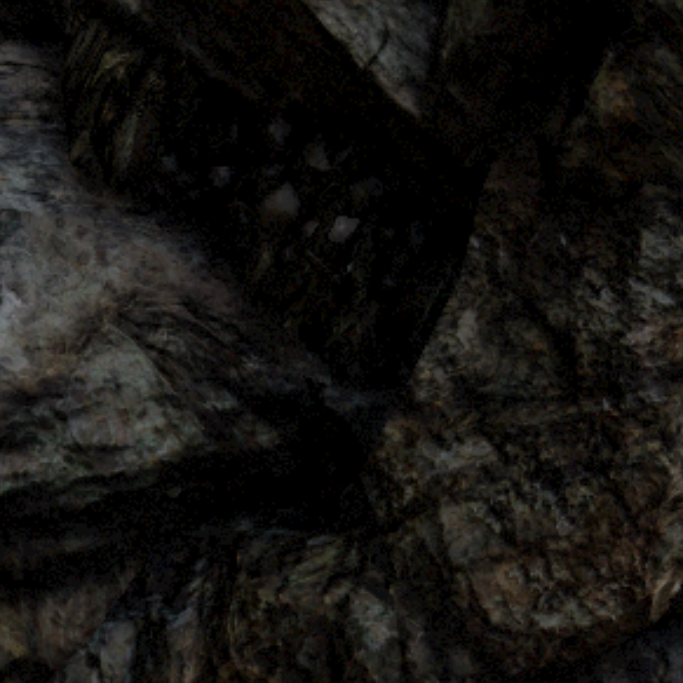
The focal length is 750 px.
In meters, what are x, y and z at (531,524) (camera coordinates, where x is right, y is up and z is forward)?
(0.65, -0.61, 2.50)

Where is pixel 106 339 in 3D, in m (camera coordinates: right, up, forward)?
(-0.98, 0.03, 3.39)

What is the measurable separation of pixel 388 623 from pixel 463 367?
915 mm

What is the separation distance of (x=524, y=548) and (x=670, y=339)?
0.84 m

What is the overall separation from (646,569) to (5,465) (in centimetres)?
243

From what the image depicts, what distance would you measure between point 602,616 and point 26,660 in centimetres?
223

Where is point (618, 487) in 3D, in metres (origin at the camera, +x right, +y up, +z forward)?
(0.90, -0.46, 2.36)

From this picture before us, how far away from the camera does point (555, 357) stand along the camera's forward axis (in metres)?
2.59

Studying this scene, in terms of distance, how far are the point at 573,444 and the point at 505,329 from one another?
493 millimetres

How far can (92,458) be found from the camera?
323cm

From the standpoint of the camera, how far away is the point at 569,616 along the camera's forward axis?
2.39 meters

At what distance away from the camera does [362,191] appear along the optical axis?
3297 millimetres

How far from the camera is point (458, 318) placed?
2.85m

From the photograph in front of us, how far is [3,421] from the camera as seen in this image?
3200 mm

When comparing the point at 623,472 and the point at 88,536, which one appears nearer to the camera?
the point at 623,472

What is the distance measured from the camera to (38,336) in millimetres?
3379

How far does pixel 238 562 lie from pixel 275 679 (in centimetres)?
52

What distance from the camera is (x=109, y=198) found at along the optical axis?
398 centimetres

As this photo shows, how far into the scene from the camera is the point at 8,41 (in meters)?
5.14
